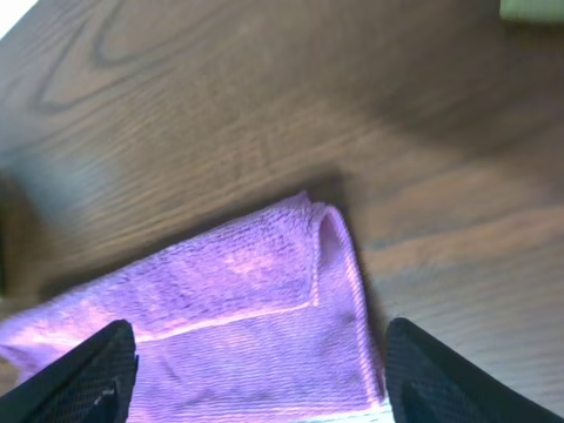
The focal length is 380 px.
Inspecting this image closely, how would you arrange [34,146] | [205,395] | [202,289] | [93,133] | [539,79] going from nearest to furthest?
[539,79] < [202,289] < [205,395] < [93,133] < [34,146]

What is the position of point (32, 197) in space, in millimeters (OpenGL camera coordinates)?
(-237, 13, -344)

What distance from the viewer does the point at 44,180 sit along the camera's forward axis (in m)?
0.34

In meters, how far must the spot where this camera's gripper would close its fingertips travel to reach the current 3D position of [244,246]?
0.12

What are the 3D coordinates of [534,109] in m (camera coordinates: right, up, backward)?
(0.116, 0.047, -0.183)

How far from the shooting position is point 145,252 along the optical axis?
279 millimetres

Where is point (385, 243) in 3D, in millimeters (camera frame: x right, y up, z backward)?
(55, -17, -207)

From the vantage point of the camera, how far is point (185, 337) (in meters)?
0.25

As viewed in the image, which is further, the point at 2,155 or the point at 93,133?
the point at 2,155

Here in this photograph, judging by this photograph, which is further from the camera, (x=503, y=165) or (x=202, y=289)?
(x=202, y=289)

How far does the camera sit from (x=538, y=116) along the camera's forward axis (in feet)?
0.60

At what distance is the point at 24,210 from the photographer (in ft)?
1.14

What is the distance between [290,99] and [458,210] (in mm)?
115

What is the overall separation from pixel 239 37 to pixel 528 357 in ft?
0.80

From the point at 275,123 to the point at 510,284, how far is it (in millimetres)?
152

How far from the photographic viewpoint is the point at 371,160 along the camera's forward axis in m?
0.21

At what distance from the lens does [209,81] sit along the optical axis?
10.34 inches

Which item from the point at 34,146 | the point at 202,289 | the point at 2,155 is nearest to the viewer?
the point at 202,289

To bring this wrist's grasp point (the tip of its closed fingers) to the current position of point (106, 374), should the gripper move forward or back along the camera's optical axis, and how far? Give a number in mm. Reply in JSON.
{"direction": "back", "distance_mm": 20}

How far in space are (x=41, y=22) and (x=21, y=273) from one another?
24.5 centimetres

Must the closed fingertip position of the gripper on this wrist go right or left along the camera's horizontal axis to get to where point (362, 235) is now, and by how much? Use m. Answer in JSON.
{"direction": "right", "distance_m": 0.051}

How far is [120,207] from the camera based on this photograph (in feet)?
0.96

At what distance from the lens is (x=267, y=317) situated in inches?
8.85

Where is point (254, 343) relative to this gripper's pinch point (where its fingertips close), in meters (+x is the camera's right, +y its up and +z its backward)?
(-0.010, -0.046, -0.136)

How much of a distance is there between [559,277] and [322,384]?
0.413 feet

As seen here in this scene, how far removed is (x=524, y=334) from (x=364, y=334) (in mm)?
71

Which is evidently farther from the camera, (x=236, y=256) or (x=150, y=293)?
(x=150, y=293)
